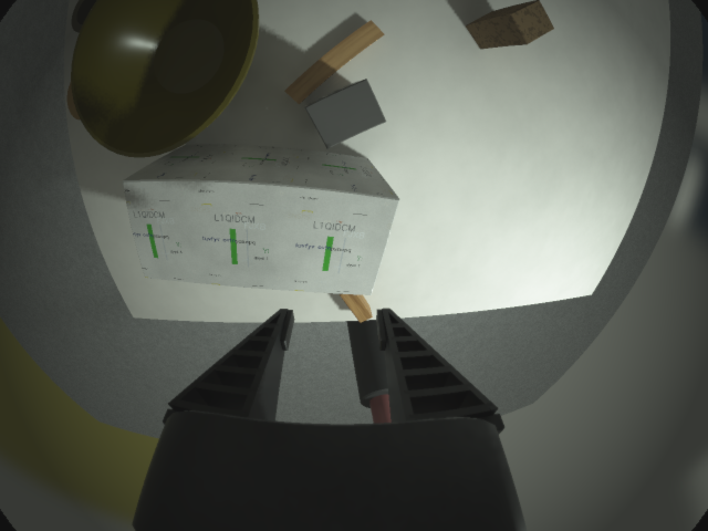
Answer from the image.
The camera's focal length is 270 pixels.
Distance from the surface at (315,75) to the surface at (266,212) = 12.9 centimetres
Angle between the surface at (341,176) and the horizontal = 90 deg
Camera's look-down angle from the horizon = 53 deg
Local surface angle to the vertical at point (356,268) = 90 deg
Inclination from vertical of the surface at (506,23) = 0 deg
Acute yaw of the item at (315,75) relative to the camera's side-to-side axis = 41 deg
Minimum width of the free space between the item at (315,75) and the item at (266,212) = 4.1 centimetres
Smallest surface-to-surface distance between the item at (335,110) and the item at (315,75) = 0.5 centimetres
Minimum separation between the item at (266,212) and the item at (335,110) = 1.6 centimetres
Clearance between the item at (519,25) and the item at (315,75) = 8.4 centimetres
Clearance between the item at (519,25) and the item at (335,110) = 12.8 centimetres
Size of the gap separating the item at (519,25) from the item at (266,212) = 16.3 centimetres
